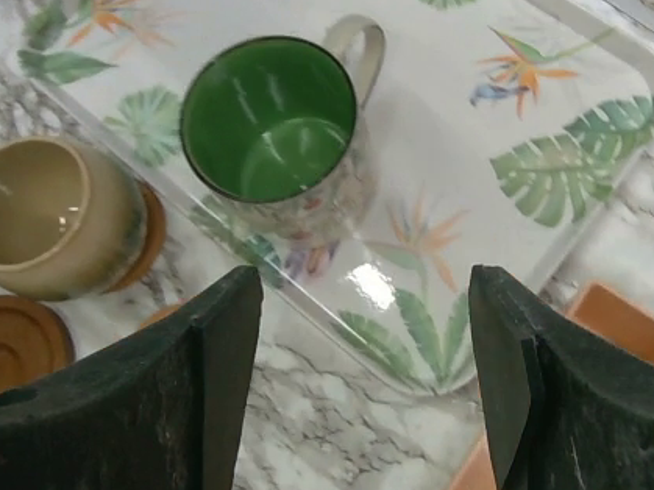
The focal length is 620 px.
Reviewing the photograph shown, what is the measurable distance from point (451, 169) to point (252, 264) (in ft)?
0.512

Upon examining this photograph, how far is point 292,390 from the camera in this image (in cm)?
41.8

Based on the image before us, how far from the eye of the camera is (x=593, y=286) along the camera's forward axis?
0.321m

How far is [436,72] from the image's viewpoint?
45.3cm

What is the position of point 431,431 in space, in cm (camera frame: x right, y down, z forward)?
(6.7, 11.9, 39.5)

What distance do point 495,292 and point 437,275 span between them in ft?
0.987

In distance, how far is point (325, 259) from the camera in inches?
17.00

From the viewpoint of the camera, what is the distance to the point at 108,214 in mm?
385

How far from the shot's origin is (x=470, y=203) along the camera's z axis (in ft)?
1.391

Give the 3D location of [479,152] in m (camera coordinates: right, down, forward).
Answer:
(0.110, -0.067, 0.432)

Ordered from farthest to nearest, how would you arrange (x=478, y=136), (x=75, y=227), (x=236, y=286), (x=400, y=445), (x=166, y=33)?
1. (x=166, y=33)
2. (x=478, y=136)
3. (x=400, y=445)
4. (x=75, y=227)
5. (x=236, y=286)

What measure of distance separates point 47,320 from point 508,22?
0.400m

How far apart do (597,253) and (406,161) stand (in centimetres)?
14.7

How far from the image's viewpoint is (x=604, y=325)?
0.369 meters

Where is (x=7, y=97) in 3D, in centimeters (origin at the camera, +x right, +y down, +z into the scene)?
(-25.9, -12.1, 51.8)

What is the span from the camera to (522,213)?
417mm

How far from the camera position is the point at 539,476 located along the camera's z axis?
8.8cm

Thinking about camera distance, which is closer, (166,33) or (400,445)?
(400,445)

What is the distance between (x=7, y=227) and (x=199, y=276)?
124mm

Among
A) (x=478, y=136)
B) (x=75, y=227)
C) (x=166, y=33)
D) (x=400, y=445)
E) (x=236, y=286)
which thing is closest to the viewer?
(x=236, y=286)

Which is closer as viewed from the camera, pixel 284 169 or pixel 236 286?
pixel 236 286

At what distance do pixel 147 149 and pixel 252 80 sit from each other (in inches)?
5.19

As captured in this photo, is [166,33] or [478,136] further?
[166,33]
